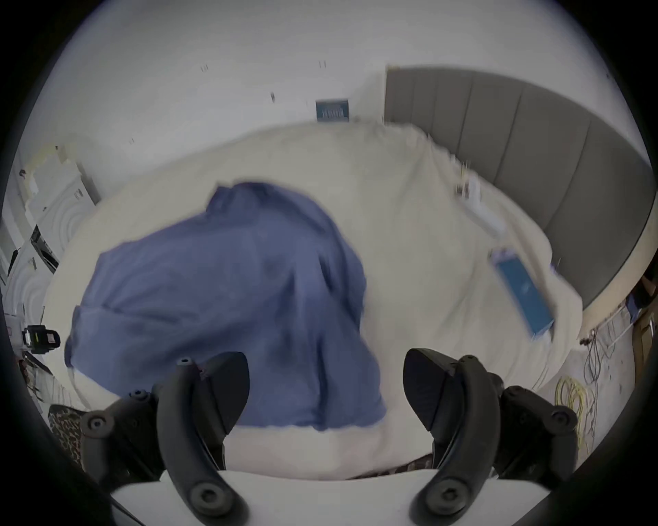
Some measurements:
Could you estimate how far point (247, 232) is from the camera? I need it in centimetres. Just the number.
24.5
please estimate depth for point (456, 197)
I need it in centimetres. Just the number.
31.6
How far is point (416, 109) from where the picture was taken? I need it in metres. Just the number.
0.521
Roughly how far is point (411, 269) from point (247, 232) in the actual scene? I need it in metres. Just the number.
0.222
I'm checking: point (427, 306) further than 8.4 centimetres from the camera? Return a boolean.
true
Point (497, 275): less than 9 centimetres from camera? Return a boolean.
false
